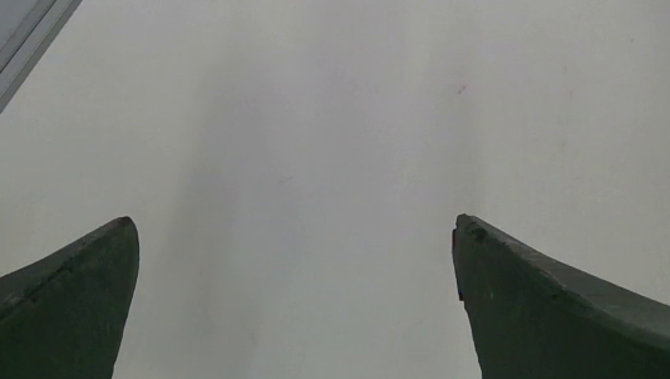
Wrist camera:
estimated 3D distance, the surface at column 40, row 5 to the surface at column 360, row 355 ... 32.6 cm
d(the surface at column 501, row 255, the surface at column 364, row 368) ... 12.9 cm
range to the surface at column 241, row 114 ... 29.5 cm
more distant: the surface at column 501, row 255 or the surface at column 364, row 368 ... the surface at column 364, row 368
deeper object, the surface at column 40, row 5 vs the surface at column 348, row 319 ... the surface at column 40, row 5
